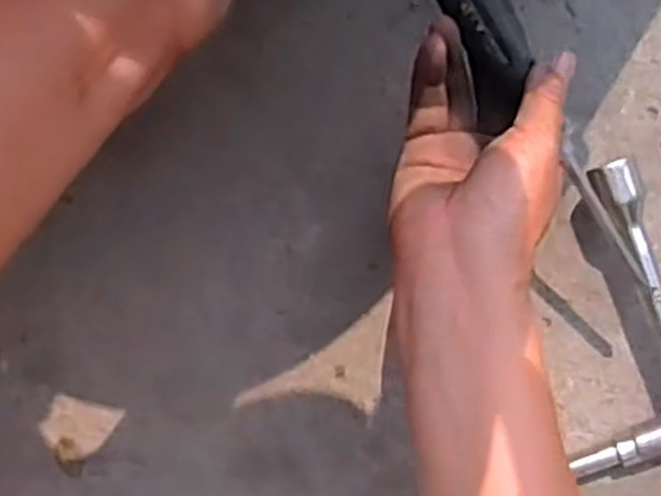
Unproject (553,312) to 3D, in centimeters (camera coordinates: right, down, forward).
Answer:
(13.6, 3.8, 51.3)

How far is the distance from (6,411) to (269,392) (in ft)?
0.522

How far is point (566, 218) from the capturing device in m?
0.509

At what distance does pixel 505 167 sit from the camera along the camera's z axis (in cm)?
37.1

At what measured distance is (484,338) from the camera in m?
0.350

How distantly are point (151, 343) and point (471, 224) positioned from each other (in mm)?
264

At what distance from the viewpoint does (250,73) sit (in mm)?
540

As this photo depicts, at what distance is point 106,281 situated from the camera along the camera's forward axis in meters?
0.566

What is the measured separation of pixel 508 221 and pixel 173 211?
0.249 meters

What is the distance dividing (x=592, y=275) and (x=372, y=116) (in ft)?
0.534

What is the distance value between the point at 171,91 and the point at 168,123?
0.018 metres

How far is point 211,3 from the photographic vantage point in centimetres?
35.4

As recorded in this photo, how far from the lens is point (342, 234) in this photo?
54.0cm

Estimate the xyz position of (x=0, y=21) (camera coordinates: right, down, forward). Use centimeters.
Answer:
(-9.8, -6.8, 31.6)

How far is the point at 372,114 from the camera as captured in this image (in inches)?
21.02

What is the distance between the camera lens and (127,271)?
1.844ft

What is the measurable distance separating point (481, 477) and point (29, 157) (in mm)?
195

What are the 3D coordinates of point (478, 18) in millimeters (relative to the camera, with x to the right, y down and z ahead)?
(68, -102, 396)
